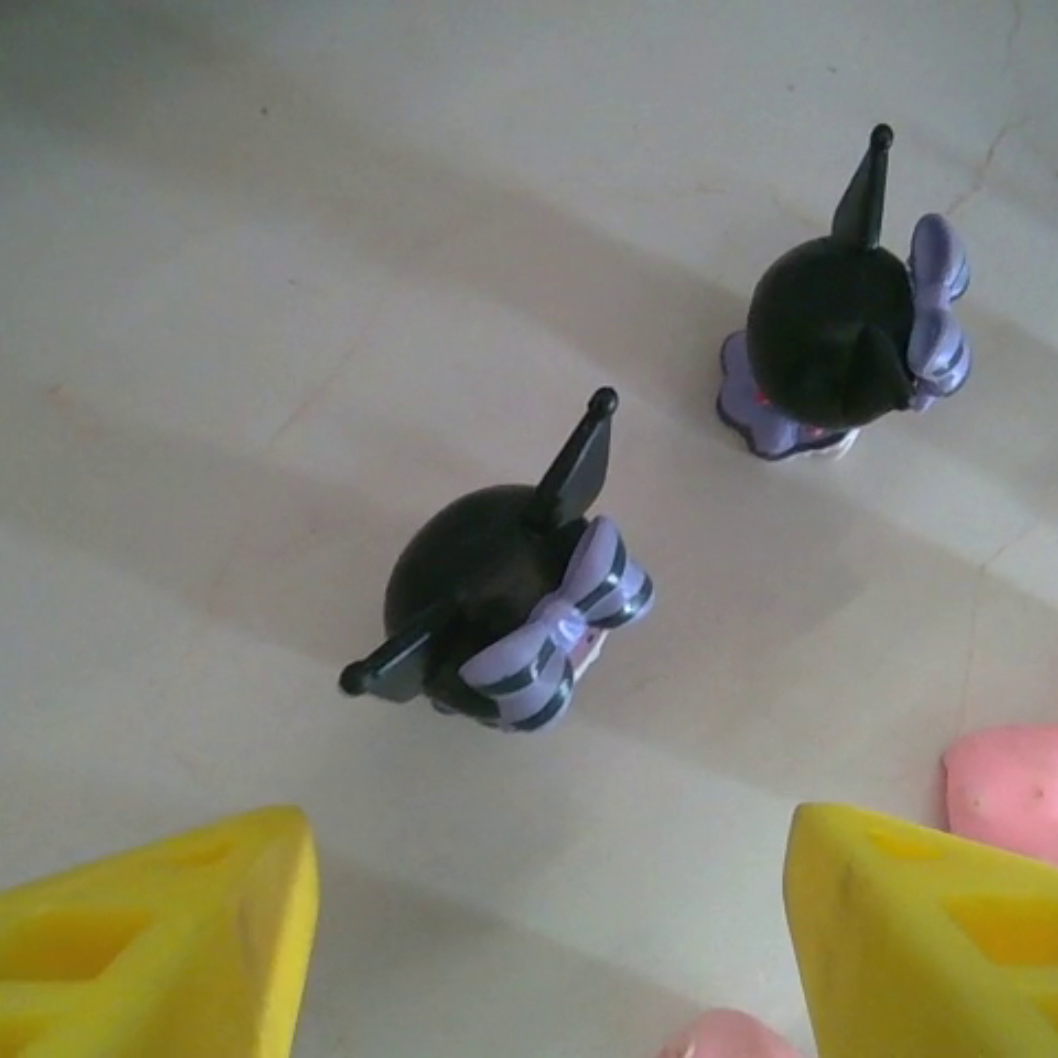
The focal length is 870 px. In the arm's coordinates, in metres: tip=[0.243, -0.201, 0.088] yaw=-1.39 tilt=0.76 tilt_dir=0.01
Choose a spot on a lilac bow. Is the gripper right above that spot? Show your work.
Lilac bow: pixel (523, 671)
Spot straight below the gripper: (491, 828)
Error right in the picture: about -0.001 m
Error up in the picture: about 0.022 m
Picture right, in the arm's axes = (cos(yaw), sin(yaw)) = (cos(-1.39), sin(-1.39)) = (0.180, -0.984)
Picture up, in the arm's axes = (-sin(yaw), cos(yaw)) = (0.984, 0.180)
Move = error right * picture right + error up * picture up = -0.001 * (0.180, -0.984) + 0.022 * (0.984, 0.180) = (0.021, 0.005) m
New position = tip + move = (0.243, -0.201) + (0.021, 0.005) = (0.264, -0.196) m
Distance to move = sqrt(0.021^2 + 0.005^2) = 0.022 m
Lined up (within 0.02 m)? 0.022 >= 0.02, so no
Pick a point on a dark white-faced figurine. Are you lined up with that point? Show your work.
Dark white-faced figurine: pixel (508, 594)
Spot straight below the gripper: (491, 828)
Error right in the picture: about -0.003 m
Error up in the picture: about 0.033 m
Picture right, in the arm's axes = (cos(yaw), sin(yaw)) = (cos(-1.39), sin(-1.39)) = (0.180, -0.984)
Picture up, in the arm's axes = (-sin(yaw), cos(yaw)) = (0.984, 0.180)
Move = error right * picture right + error up * picture up = -0.003 * (0.180, -0.984) + 0.033 * (0.984, 0.180) = (0.032, 0.009) m
New position = tip + move = (0.243, -0.201) + (0.032, 0.009) = (0.275, -0.192) m
Distance to move = sqrt(0.032^2 + 0.009^2) = 0.033 m
Lined up (within 0.02 m)? 0.033 >= 0.02, so no
